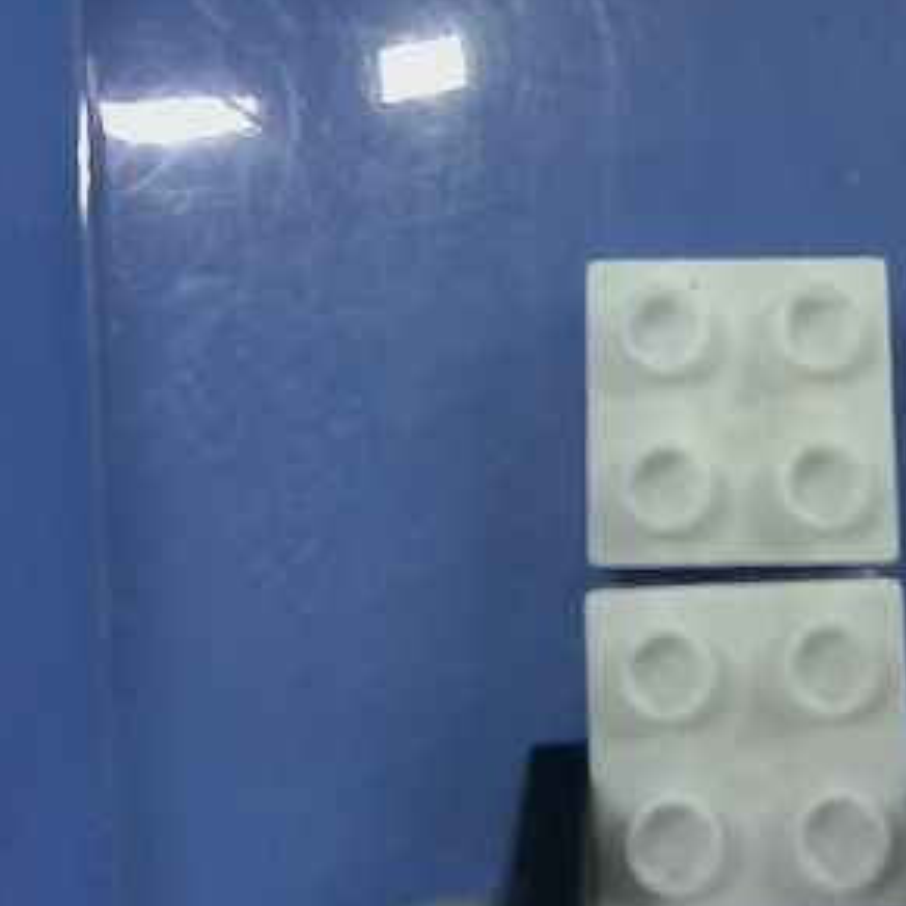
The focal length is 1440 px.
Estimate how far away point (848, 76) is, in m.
0.174
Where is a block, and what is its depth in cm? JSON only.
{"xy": [742, 446], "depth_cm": 14.5}
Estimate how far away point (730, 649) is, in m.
0.145
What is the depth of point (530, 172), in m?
0.172
